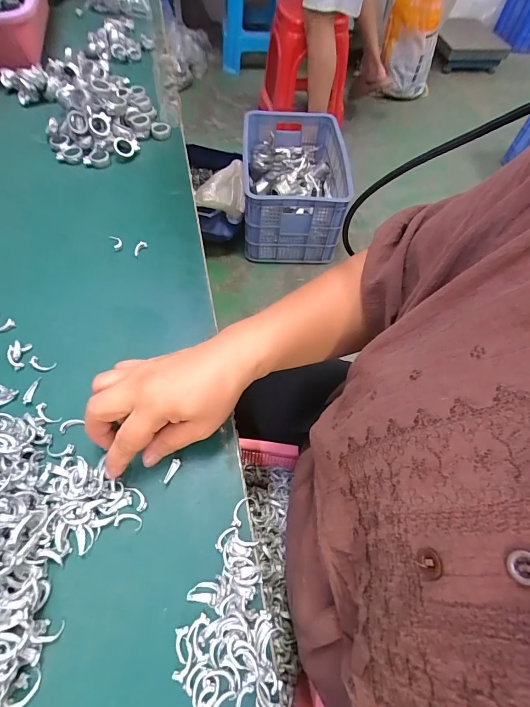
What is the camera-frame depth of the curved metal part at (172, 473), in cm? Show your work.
Edges: (178, 458), (166, 485)
True size across the line of sight ≈ 2.3 cm
Size in pixels = √((178 − 166)² + (485 − 458)²) = 30 px
Focal length ≈ 360 px
Depth = focal length × true size / size in pixels = 360 × 2.3 / 30 = 27.6 cm
